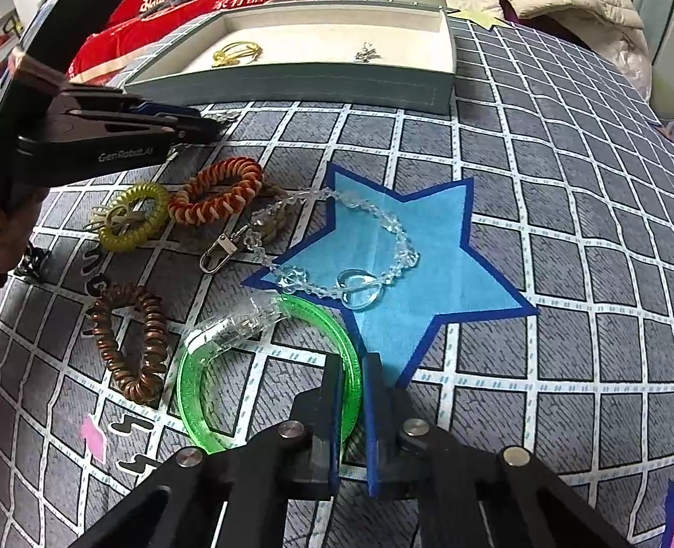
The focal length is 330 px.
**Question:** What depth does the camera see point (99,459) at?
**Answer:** 0.109 m

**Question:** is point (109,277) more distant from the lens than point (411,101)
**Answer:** Nope

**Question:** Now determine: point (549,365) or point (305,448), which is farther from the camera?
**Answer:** Point (549,365)

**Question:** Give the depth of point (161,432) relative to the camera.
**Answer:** 0.118 m

